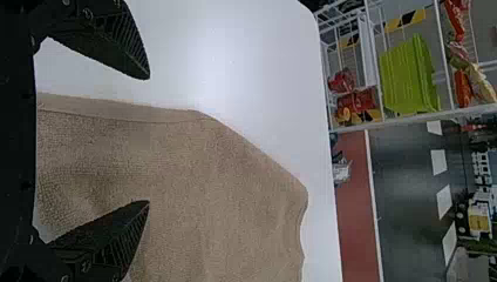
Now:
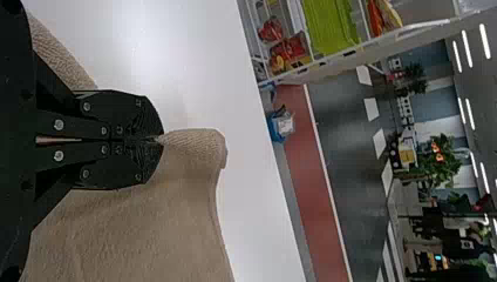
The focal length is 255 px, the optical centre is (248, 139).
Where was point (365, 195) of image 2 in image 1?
[419, 260]
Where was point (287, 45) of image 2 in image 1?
[357, 98]
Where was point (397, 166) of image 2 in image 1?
[464, 232]
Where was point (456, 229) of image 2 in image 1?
out of view
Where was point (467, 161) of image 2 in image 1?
out of view
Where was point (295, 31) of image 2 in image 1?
[367, 84]
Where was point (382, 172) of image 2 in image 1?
[444, 236]
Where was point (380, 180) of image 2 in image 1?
[440, 245]
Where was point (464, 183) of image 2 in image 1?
out of view
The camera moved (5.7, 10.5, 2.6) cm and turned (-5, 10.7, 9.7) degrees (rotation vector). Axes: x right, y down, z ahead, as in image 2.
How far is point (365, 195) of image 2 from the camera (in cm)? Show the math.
In image 1: (419, 260)
Lens distortion: small
With the camera's turn undone = (419, 260) rotated by (5, -10.7, -9.7) degrees = (367, 201)
Parallax in y = 201 - 195 = 6 px, too small to triangulate
Estimated depth: about 426.3 cm
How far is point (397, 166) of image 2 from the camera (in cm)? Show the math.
In image 1: (464, 232)
Lens distortion: small
With the camera's turn undone = (464, 232) rotated by (5, -10.7, -9.7) degrees = (398, 169)
Parallax in y = 169 - 166 = 3 px, too small to triangulate
Estimated depth: about 763.1 cm
